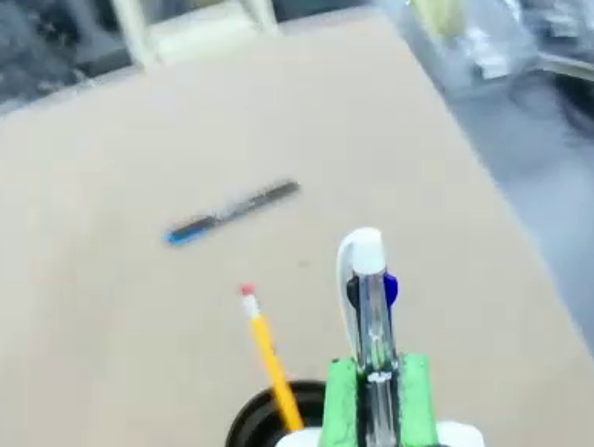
1. Depth-wise, the holder seen at (257,430) or the spot at (120,57): which comes first?
The holder seen at (257,430)
2. Is it the case that the spot at (189,211) lies farther from the camera than the spot at (584,286)?
No
3. Which one is more distant from the lens: the spot at (89,441) or the spot at (34,241)?
The spot at (34,241)
